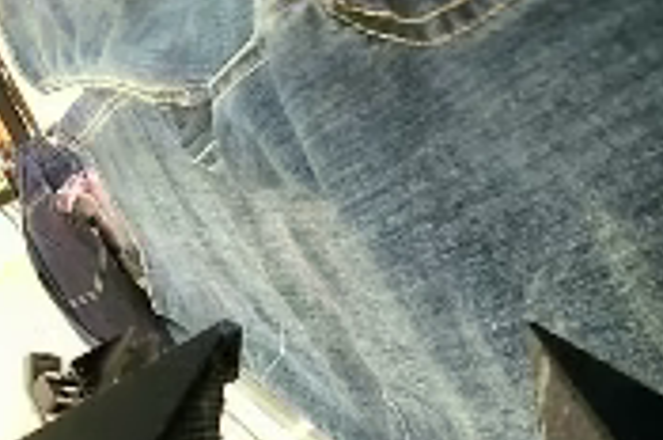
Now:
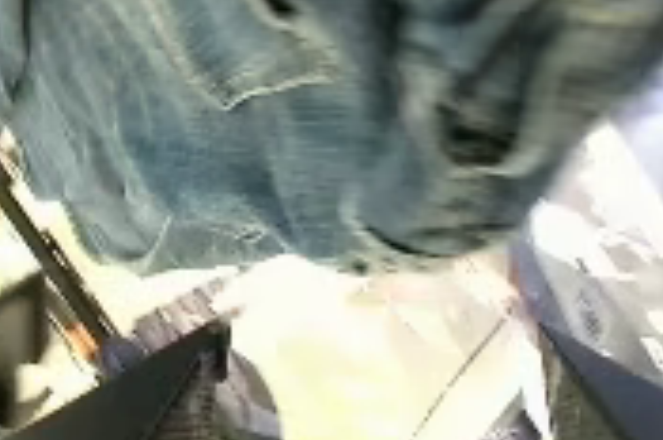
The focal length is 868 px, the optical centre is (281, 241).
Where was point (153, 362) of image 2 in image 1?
on the gripper
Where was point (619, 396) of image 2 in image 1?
on the gripper
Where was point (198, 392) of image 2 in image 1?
on the gripper
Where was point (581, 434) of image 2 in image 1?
on the gripper
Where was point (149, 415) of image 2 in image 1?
on the gripper
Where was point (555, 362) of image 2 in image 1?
on the gripper
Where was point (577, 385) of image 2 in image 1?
on the gripper
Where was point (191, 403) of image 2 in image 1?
on the gripper
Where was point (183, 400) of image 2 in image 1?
on the gripper
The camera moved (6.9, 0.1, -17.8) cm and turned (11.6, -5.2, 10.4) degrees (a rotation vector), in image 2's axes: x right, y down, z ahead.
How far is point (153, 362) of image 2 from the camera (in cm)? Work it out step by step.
Match in image 1: it moves with the camera, so can't triangulate
Estimated depth ≈ 14.6 cm
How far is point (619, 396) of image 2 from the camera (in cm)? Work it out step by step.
Match in image 1: it moves with the camera, so can't triangulate
Estimated depth ≈ 13.2 cm
